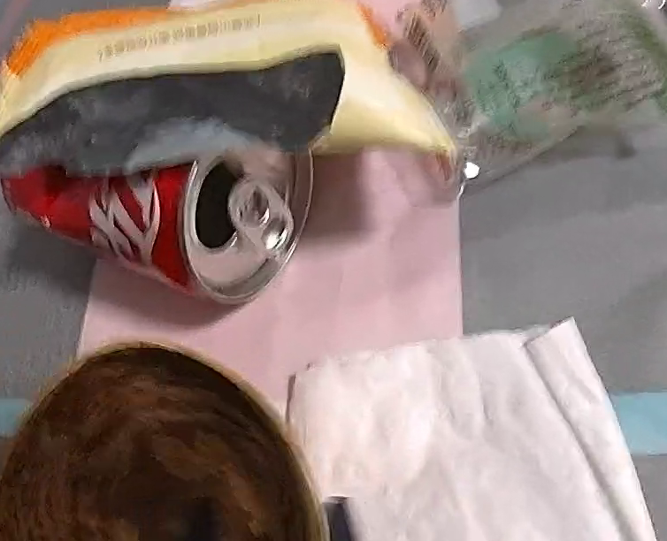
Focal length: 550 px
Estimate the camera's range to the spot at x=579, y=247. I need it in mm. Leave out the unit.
139
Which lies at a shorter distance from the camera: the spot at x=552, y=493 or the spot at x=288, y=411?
spot at x=552, y=493
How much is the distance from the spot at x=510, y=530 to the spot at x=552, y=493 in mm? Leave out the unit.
13
